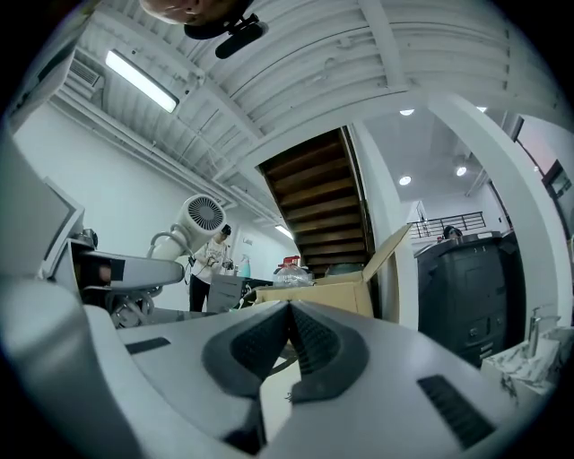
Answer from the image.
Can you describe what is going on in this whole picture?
A wide, fisheye view looks out over a pale gripper with dark ridged fingertips inside a white room with a ribbed ceiling. Beyond it are an open cardboard box, some white robotic-looking equipment, a large dark bin and the underside of a wooden staircase. A person in a white top and dark trousers stands in the background, and part of another person's head shows at the top edge.
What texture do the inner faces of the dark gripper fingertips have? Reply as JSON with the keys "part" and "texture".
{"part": "gripper fingertips", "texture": "ridged"}
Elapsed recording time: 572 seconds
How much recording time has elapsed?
572 seconds
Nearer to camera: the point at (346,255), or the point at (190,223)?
point at (190,223)
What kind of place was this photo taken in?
An indoor workspace with white walls
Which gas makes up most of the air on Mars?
Carbon dioxide
